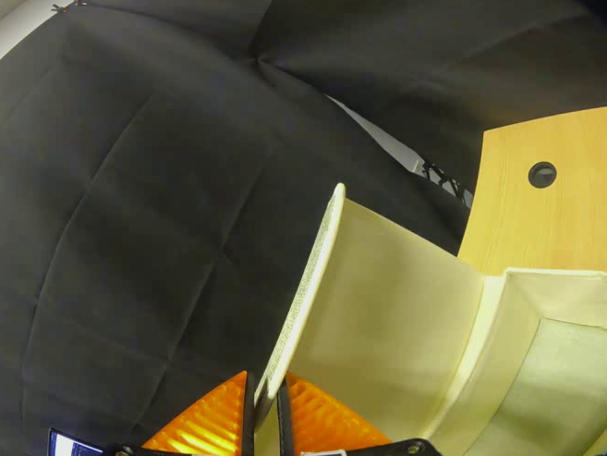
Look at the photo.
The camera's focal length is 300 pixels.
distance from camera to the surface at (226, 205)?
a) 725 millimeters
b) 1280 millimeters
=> a
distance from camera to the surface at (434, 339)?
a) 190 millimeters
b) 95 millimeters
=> a
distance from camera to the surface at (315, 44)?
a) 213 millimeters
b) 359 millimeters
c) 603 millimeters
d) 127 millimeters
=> c
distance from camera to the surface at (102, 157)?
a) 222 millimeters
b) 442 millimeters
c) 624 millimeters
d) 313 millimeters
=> c
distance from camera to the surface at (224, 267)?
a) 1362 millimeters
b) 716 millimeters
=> b
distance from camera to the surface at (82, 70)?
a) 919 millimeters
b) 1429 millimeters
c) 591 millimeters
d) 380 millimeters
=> c
